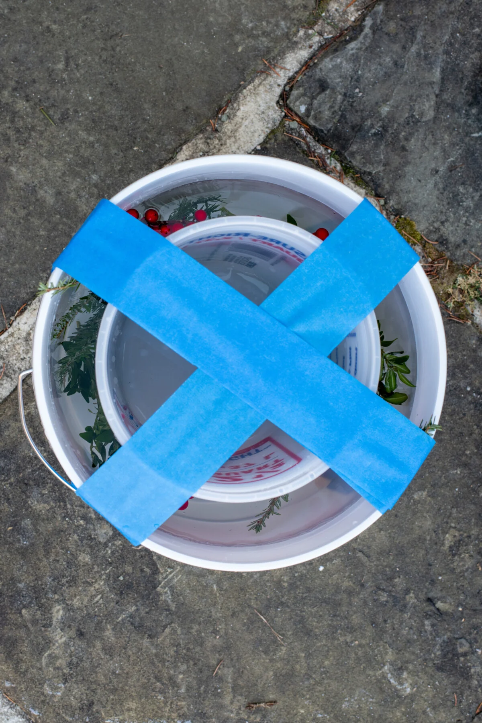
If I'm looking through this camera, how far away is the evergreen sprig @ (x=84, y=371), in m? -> 0.399
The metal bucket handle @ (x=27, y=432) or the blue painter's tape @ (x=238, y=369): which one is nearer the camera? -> blue painter's tape
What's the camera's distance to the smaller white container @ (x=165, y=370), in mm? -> 401
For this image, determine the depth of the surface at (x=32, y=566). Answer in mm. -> 579
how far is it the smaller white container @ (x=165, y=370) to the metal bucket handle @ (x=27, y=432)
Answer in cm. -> 11.3
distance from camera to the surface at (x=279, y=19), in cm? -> 54.5
